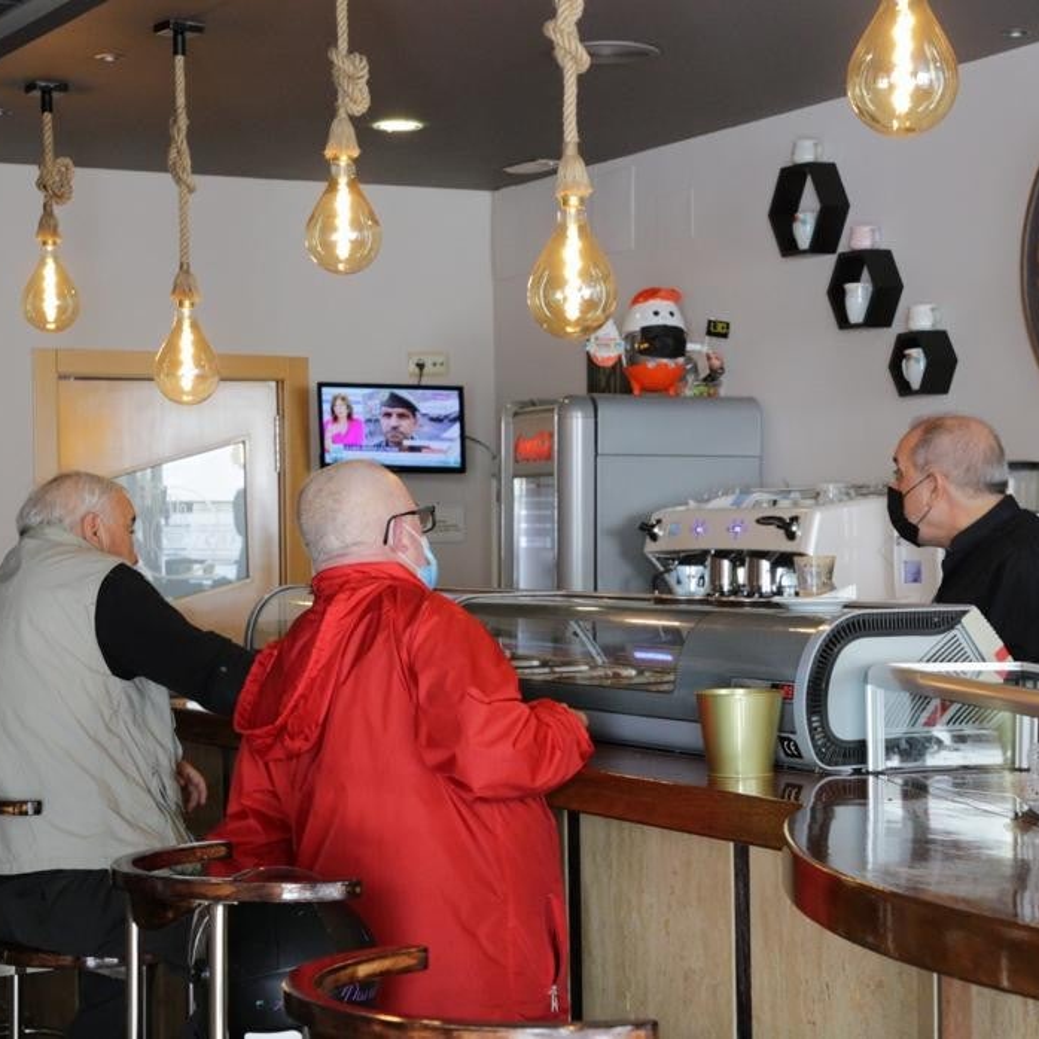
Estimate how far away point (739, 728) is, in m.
3.057
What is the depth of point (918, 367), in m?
6.012
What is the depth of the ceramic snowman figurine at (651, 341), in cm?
687.9
